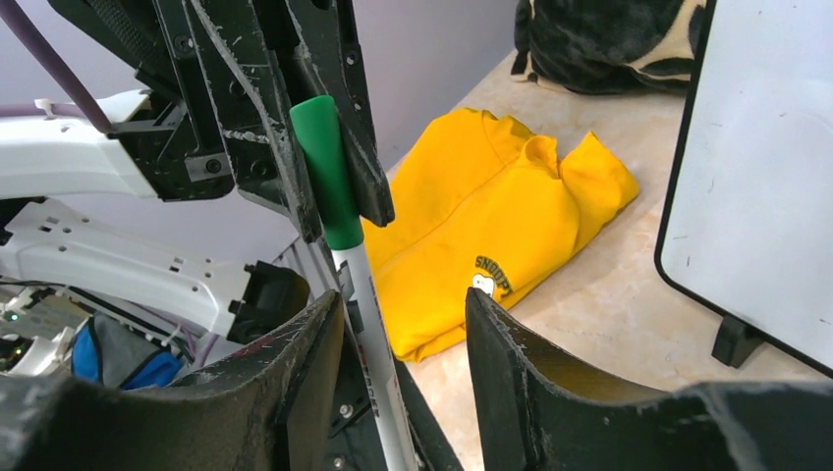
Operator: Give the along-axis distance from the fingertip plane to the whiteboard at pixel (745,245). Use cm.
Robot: 8.1
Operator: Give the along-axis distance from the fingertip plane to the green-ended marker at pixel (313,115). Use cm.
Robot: 1.5
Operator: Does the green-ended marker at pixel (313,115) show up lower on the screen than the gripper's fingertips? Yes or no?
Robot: No.
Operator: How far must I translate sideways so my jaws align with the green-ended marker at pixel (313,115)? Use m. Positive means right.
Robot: -0.023
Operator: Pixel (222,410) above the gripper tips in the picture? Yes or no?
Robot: No.
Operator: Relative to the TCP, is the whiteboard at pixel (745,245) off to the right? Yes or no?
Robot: Yes.
